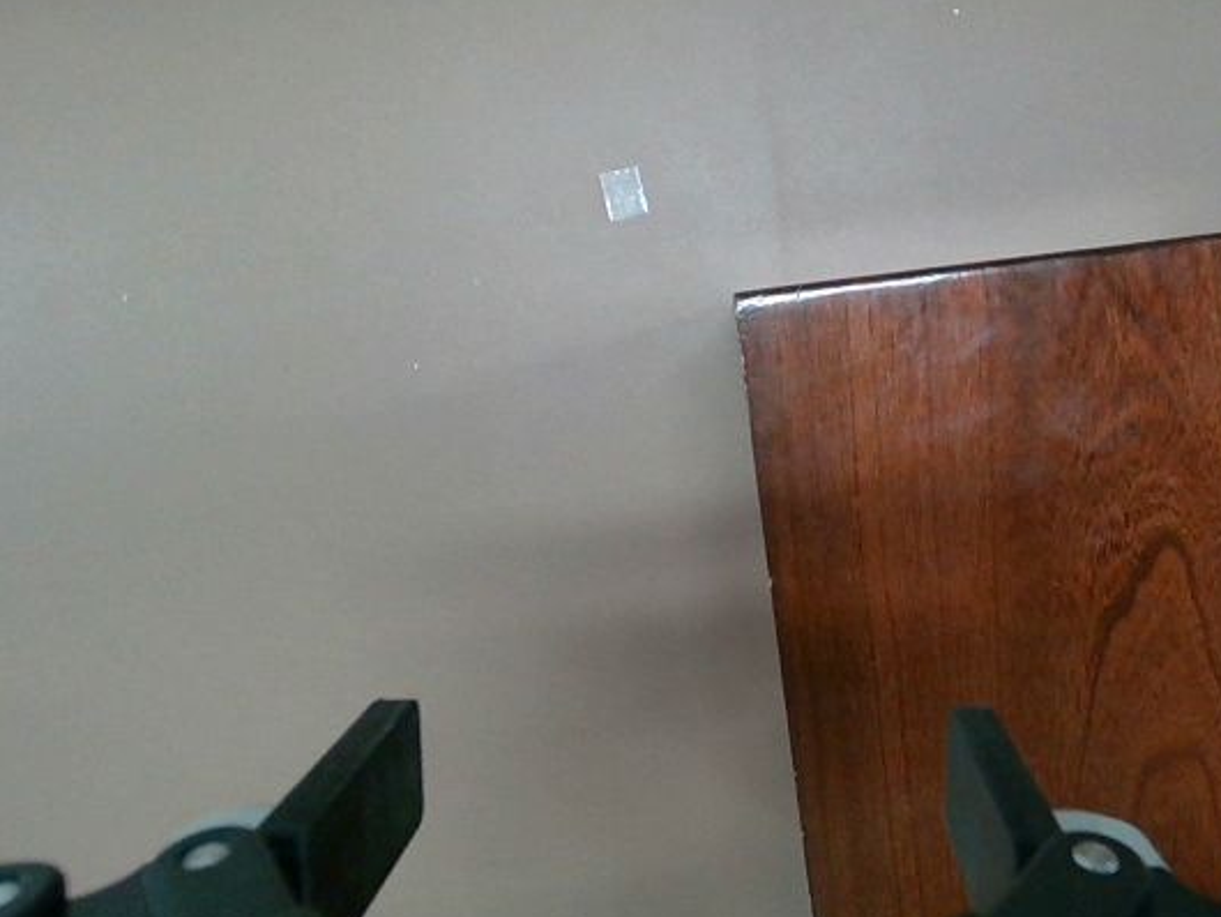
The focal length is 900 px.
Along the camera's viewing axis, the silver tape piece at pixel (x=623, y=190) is 544 mm out.
